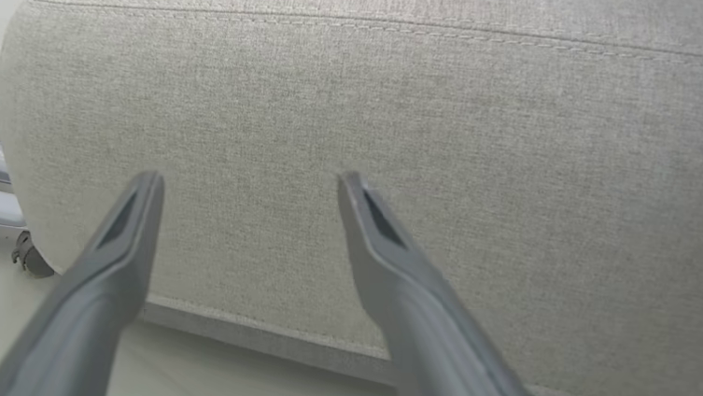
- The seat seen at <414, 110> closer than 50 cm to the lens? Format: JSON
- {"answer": true}
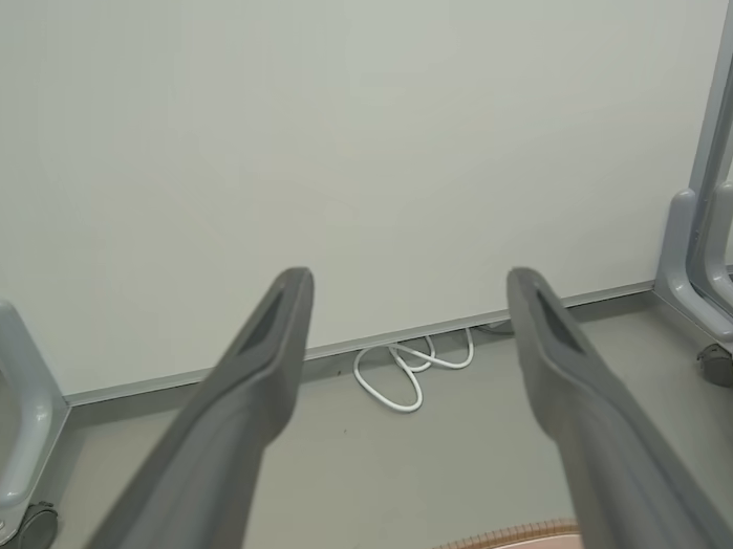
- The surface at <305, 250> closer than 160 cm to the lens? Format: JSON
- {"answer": true}
